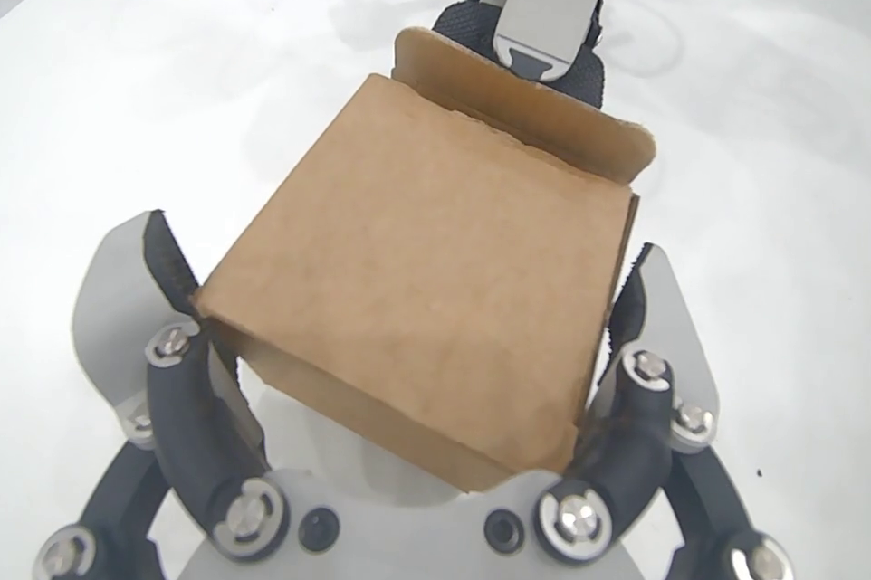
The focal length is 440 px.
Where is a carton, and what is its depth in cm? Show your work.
Position in the image: (425, 286)
Edge pixels: (293, 171), (600, 335)
Size in the image = √((600 - 293)² + (335 - 171)²) = 348 px
Physical size ≈ 8.3 cm
Depth = focal length × physical size / size in the image = 440 × 8.3 / 348 = 10.5 cm
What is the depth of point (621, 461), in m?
0.070
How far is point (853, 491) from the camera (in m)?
0.159
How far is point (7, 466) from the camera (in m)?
0.134
